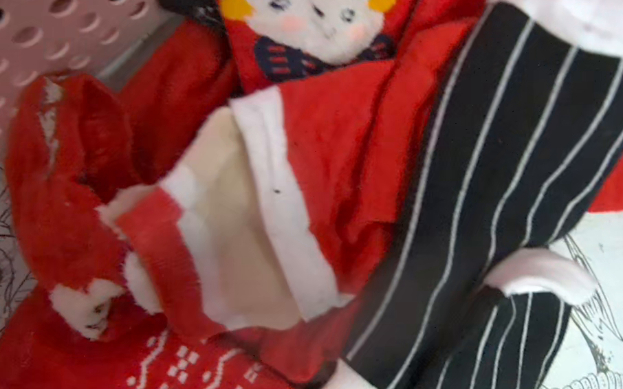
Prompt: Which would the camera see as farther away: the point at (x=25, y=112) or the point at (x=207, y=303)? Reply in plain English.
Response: Of the point at (x=25, y=112) and the point at (x=207, y=303), the more distant from the viewpoint is the point at (x=25, y=112).

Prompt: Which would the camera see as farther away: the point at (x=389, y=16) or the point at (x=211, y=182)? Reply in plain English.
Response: Of the point at (x=389, y=16) and the point at (x=211, y=182), the more distant from the viewpoint is the point at (x=389, y=16).

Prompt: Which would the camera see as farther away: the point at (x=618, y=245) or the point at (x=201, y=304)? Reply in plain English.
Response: Of the point at (x=618, y=245) and the point at (x=201, y=304), the more distant from the viewpoint is the point at (x=618, y=245).

